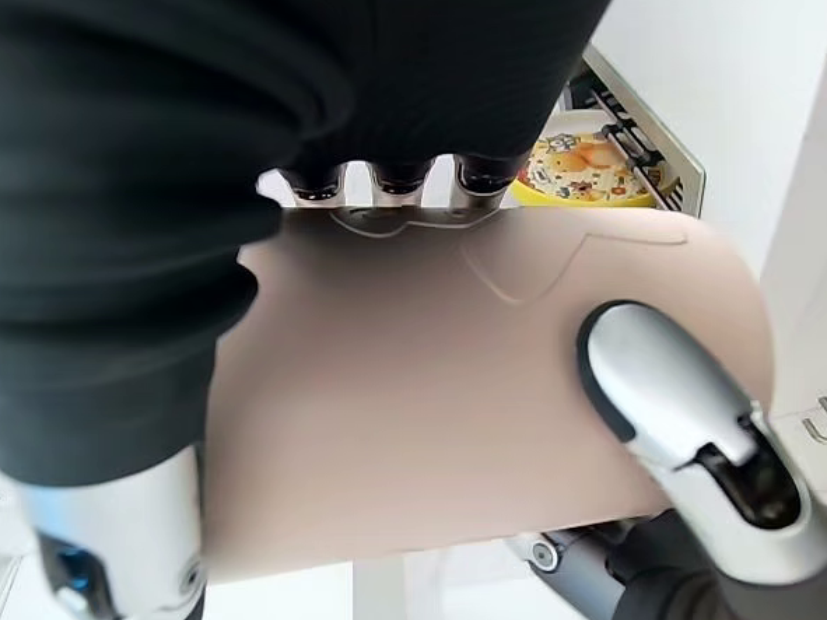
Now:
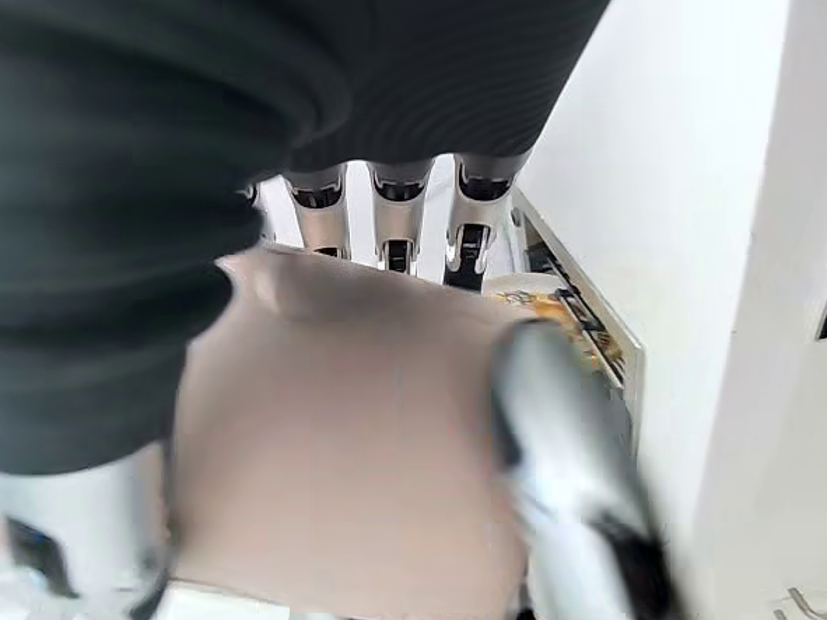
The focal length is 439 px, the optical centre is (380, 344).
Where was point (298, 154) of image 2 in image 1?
on the gripper
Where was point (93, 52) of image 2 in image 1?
on the gripper
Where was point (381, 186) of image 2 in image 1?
on the gripper
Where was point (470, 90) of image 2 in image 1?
on the gripper
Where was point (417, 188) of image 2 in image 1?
on the gripper
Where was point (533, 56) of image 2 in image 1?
on the gripper
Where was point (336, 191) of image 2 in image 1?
on the gripper
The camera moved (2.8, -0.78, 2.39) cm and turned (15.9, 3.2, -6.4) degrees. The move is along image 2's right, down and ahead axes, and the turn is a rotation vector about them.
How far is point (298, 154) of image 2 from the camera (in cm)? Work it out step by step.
Same point in image 1: it moves with the camera, so can't triangulate
Estimated depth: about 7.9 cm
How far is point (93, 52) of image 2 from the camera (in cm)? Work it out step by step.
Same point in image 1: it moves with the camera, so can't triangulate
Estimated depth: about 3.8 cm
